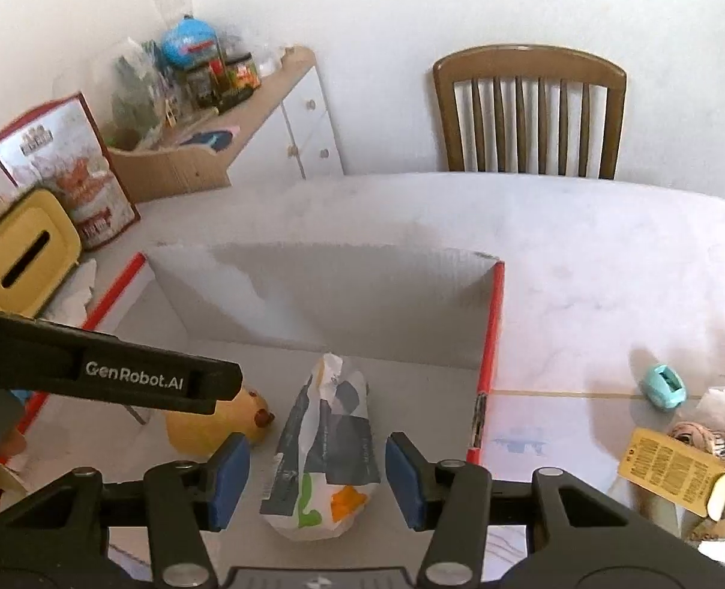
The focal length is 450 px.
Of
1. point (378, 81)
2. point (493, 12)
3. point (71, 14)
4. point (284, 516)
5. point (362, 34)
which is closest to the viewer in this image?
point (284, 516)

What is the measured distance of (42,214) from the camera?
0.466 meters

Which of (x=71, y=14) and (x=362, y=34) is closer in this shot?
(x=71, y=14)

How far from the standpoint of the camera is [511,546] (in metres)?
0.230

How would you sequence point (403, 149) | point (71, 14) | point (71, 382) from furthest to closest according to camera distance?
point (403, 149)
point (71, 14)
point (71, 382)

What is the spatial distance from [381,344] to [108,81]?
75.4cm

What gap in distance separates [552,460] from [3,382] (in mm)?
300

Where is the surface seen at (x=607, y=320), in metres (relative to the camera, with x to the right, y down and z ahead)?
(0.208, 0.018, 0.339)

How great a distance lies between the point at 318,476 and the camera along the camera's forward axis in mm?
222

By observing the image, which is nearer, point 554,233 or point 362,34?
point 554,233

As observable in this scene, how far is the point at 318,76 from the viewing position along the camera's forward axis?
107.7cm

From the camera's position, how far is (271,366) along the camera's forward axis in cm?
36.3

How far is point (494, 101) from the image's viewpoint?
0.957 meters

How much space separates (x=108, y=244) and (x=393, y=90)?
81.4 centimetres

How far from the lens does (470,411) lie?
30.1 cm

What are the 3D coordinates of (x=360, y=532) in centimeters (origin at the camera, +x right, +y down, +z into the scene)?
(0.2, 14.7, 25.2)

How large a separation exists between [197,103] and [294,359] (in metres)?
0.745

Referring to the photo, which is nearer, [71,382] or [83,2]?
[71,382]

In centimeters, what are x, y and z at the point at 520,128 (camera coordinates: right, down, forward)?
(38.1, -40.0, 98.0)

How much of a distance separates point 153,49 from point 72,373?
1.053 meters

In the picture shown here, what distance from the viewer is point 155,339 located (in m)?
0.353

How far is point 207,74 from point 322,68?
0.333 meters

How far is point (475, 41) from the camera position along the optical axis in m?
0.949
